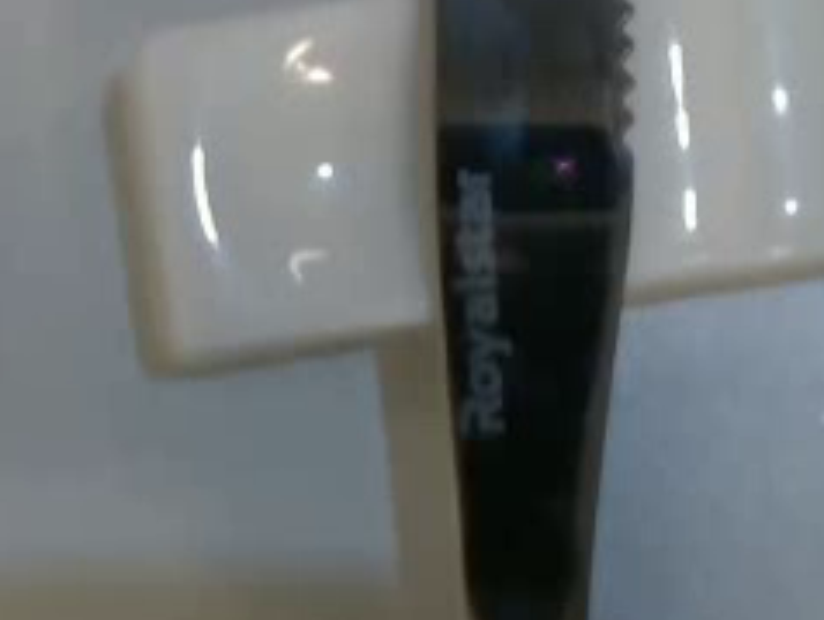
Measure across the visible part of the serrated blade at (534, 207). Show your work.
True span ≈ 1.5 cm
Edge pixels: (441, 207), (628, 207)
Apparent span = 628 - 441 = 187 px
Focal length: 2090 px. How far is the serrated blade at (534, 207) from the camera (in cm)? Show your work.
Depth = focal length · true span / apparent span = 2090 · 1.5 / 187 = 16.8 cm
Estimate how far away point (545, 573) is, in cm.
17.1
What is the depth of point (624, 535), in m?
0.209
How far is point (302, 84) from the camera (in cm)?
19.4
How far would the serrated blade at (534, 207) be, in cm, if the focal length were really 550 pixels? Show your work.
Depth = focal length · true span / apparent span = 550 · 1.5 / 187 = 4.4 cm
